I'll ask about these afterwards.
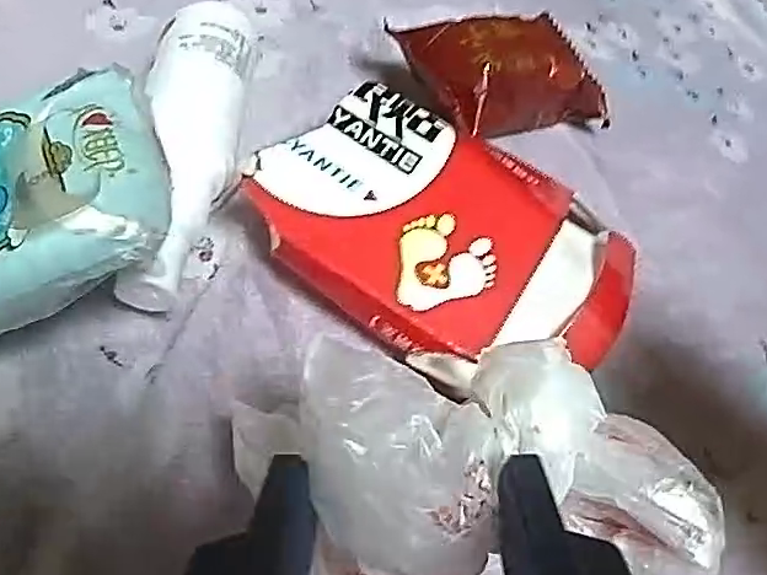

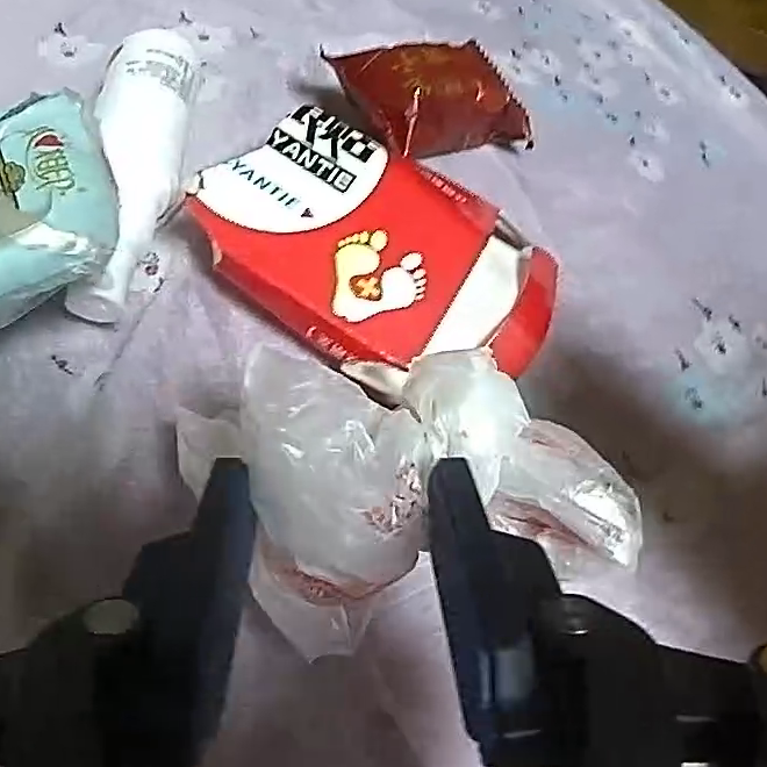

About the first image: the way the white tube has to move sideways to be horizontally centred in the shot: right.
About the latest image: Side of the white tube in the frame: left.
